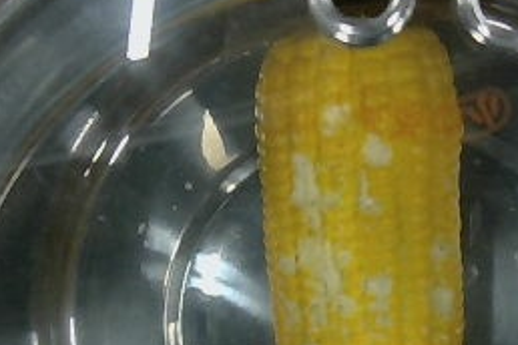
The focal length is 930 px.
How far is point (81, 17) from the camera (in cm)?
18.0
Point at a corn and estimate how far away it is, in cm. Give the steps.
Location: (358, 121)
Edges: (263, 213), (459, 198)
Apparent size = sqrt((459 - 263)^2 + (213 - 198)^2) = 197 px
Real size ≈ 4.9 cm
Depth = focal length * real size / apparent size = 930 * 4.9 / 197 = 23.1 cm
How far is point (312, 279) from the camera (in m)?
0.227
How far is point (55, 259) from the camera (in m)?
0.260
